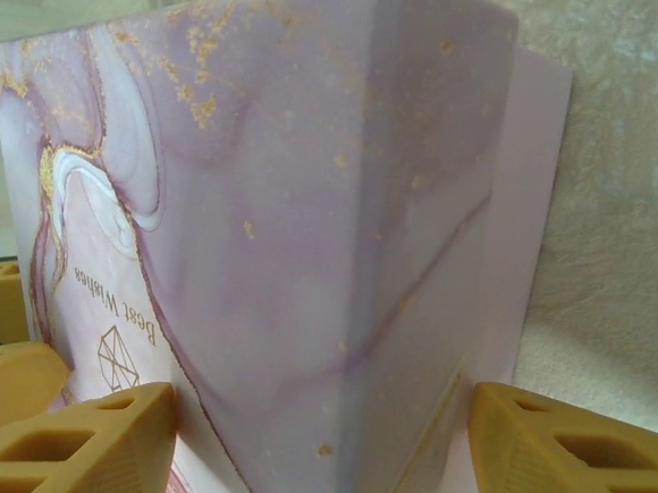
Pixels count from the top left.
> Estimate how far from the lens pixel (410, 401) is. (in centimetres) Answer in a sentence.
I'd estimate 6.9 cm.
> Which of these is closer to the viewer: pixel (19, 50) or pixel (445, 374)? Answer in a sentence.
The nearer one is pixel (445, 374).
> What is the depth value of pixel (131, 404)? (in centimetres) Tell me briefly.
Roughly 8.2 cm from the viewpoint.
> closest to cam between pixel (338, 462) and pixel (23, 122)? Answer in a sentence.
I'd say pixel (338, 462).
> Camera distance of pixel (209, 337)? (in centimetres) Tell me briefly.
About 7.6 cm.
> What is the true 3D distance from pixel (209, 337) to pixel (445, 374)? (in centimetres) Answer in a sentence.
My estimate is 4.1 cm.
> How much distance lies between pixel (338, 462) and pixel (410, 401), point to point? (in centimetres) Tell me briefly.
About 1.4 cm.
